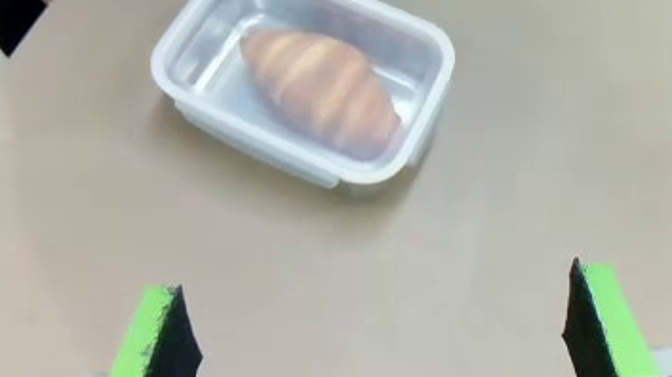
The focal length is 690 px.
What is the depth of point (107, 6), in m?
0.55
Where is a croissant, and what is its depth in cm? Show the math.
Location: (318, 80)
Edge pixels: (296, 128), (341, 42)
Apparent size = √((341 - 296)² + (128 - 42)²) = 97 px
Physical size ≈ 7.0 cm
Depth = focal length · physical size / apparent size = 690 · 7.0 / 97 = 49.8 cm
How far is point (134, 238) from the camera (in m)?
0.46
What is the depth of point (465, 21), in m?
0.56
